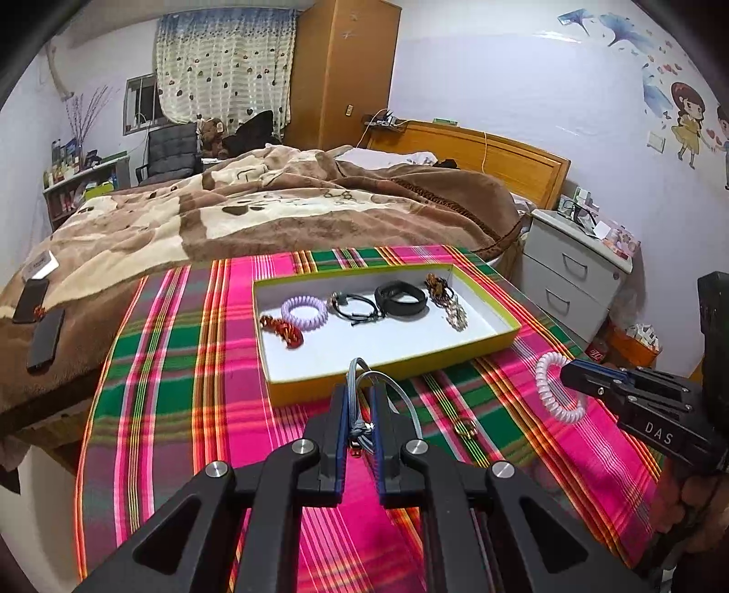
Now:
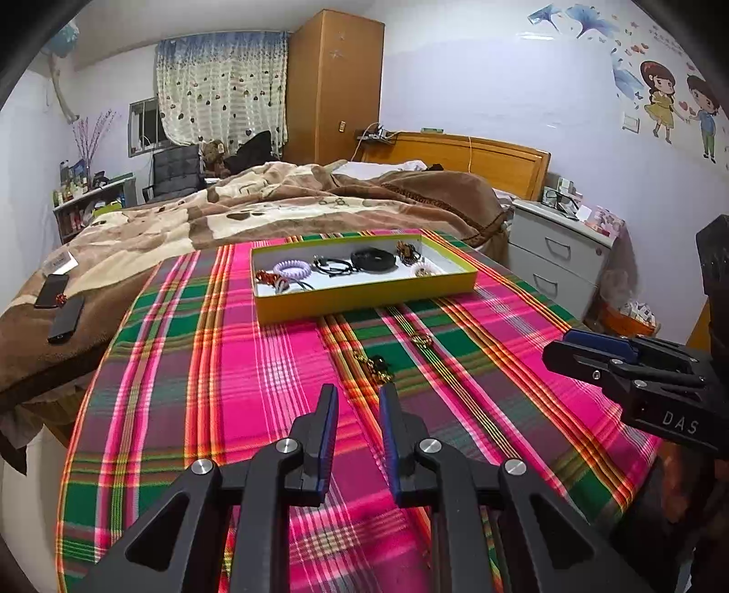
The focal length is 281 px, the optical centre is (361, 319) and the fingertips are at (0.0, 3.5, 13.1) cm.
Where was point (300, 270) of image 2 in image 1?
[315, 312]
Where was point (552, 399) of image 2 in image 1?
[582, 488]
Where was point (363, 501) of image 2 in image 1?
out of view
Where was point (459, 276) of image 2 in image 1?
[504, 336]
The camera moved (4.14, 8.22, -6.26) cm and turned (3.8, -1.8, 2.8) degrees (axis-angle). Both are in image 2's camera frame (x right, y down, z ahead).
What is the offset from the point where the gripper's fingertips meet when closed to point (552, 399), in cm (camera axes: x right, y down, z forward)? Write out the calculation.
Same point in image 1: (582, 488)
Lens distortion: too large to triangulate
Depth by eye ~ 20.4 cm
Right of the camera ~ 17.4 cm
Down from the camera ~ 7.3 cm
From the fingertips = (right, down, depth) - fingertips = (17.4, 7.3, 20.4) - (0.0, 3.5, 13.1) = (17.4, 3.8, 7.3) cm
Is that point where the fingertips would close? no
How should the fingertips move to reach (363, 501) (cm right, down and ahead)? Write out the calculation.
Same point in image 1: out of view, so can't triangulate
Depth by eye ~ 13.8 cm
Right of the camera ~ 0.2 cm
Down from the camera ~ 10.6 cm
From the fingertips = (right, down, depth) - fingertips = (0.2, 10.6, 13.8) - (0.0, 3.5, 13.1) = (0.2, 7.1, 0.7) cm
Is that point where the fingertips would close? no
